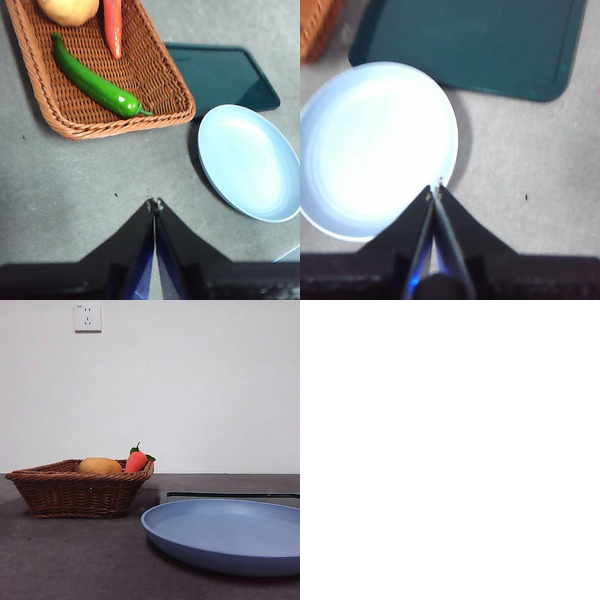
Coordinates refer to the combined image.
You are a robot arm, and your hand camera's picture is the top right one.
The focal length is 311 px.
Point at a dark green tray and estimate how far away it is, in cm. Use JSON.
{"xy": [474, 30], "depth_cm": 37.3}
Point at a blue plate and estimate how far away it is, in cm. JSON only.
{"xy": [300, 140], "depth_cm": 37.4}
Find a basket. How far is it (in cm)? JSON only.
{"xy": [310, 40], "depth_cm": 37.0}
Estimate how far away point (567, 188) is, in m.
0.298
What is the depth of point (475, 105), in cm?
34.6
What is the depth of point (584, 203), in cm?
29.0
